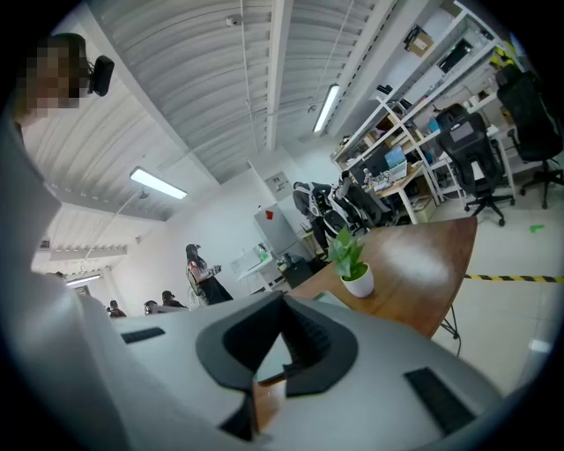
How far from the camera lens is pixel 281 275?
2.74 metres

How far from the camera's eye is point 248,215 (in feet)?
9.55

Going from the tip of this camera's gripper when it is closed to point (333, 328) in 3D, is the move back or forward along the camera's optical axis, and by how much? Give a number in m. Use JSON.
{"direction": "back", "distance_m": 0.036}

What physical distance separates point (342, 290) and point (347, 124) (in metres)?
4.25

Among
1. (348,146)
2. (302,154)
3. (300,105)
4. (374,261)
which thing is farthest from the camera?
(302,154)

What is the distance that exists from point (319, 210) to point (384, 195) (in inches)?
35.93

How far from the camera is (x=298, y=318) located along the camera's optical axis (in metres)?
0.08

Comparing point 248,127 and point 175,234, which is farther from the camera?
point 175,234

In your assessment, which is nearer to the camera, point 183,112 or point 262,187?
point 183,112

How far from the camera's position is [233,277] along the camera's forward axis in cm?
270.9

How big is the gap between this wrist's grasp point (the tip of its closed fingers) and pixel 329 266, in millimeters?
681

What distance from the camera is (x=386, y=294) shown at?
0.997 ft

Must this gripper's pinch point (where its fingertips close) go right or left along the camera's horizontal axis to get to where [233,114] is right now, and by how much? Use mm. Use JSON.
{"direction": "left", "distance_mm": 749}

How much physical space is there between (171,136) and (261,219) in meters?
1.84

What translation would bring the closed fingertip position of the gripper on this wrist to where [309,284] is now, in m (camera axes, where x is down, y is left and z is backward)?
(0.270, -0.149, -0.536)

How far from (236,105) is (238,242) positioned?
2.54 m

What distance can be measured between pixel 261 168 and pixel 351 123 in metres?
2.90

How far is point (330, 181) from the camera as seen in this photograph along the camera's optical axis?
3232 millimetres

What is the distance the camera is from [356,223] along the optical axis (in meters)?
2.98

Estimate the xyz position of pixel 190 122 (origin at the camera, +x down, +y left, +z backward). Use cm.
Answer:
(-135.4, 124.4, -135.9)

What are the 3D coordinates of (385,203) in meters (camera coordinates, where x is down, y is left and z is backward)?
(-0.271, -1.468, -1.614)

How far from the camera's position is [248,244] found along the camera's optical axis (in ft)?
9.30

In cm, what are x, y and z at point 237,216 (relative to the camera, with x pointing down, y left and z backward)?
(-13.1, 99.2, -288.6)

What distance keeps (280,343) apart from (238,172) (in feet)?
10.93

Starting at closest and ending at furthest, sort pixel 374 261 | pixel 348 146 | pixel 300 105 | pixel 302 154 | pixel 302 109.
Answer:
pixel 374 261, pixel 300 105, pixel 302 109, pixel 348 146, pixel 302 154

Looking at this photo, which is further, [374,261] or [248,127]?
[248,127]

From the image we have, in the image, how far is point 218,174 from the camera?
9.336 feet
